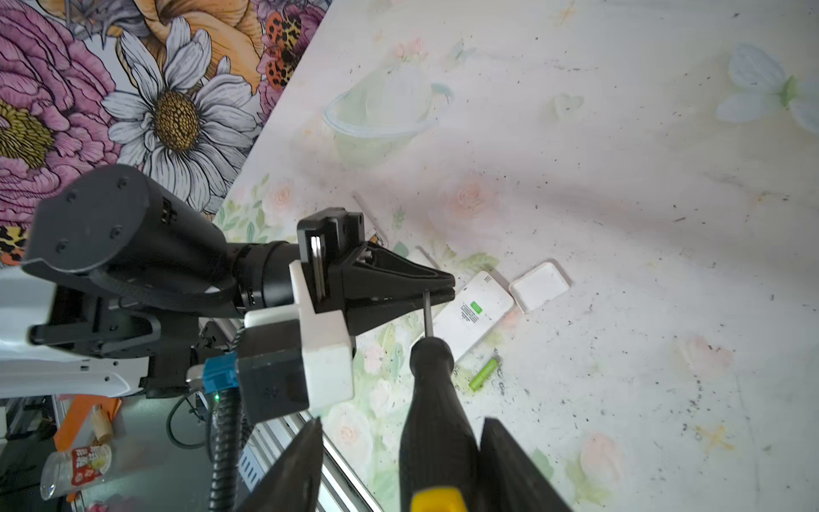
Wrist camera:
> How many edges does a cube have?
A cube has 12 edges.
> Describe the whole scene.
A black robot gripper on a jointed arm reaches over a pale, worn table with a faded floral pattern, near the tip of a black-handled tool held at the bottom of the view. A white rectangular object with a green mark, a small white piece and a small green item lie on the table. A bold floral print fills the upper left, and a clear container with a red label is at the lower left.
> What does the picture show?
It shows a robot arm's black gripper near the tip of a black-handled tool, above a pale floral tabletop with a few small objects on it.
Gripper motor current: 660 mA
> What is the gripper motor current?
660 mA
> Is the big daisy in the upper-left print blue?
No, the daisy's petals are white.
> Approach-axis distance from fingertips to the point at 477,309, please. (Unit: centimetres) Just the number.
22.3
